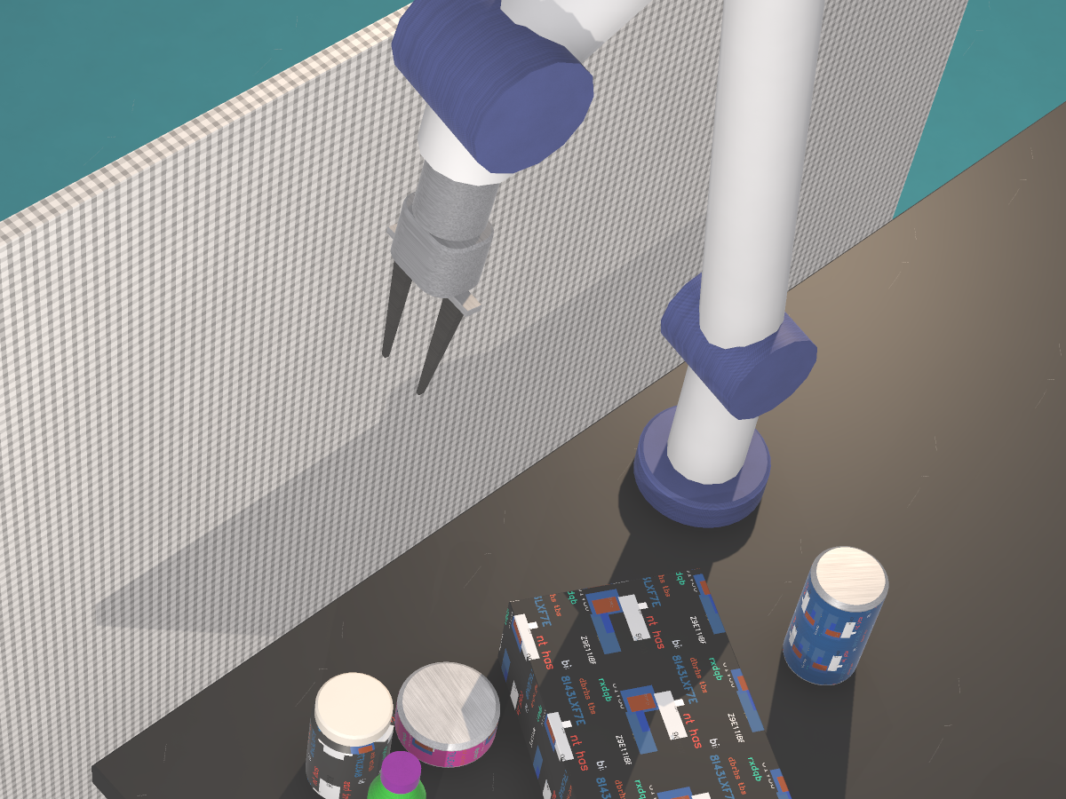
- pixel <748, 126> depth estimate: 1.8 meters
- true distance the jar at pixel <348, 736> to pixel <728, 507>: 0.5 meters
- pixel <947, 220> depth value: 2.5 meters
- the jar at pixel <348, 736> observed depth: 1.9 meters
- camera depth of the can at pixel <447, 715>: 2.0 meters
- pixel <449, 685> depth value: 2.0 meters
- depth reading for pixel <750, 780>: 1.9 meters
